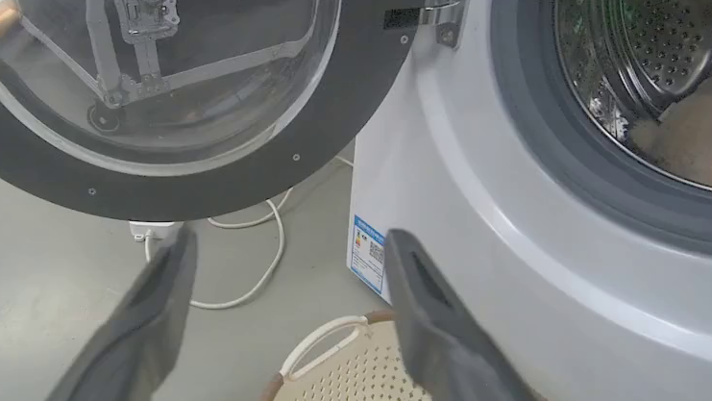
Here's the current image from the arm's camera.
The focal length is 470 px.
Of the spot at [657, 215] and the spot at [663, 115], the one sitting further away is the spot at [663, 115].
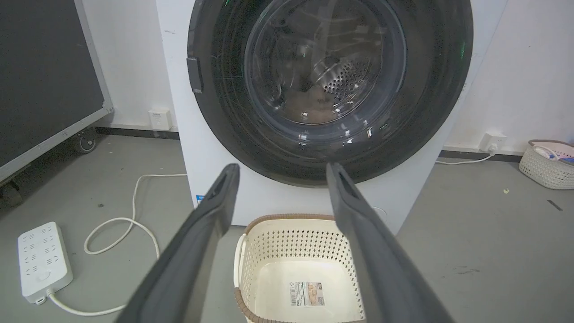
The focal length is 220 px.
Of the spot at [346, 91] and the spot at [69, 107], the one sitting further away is the spot at [69, 107].
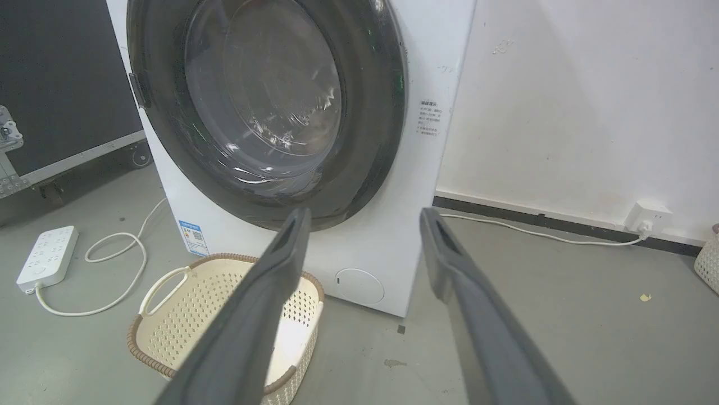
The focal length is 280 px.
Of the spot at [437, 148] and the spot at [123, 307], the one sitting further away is the spot at [123, 307].
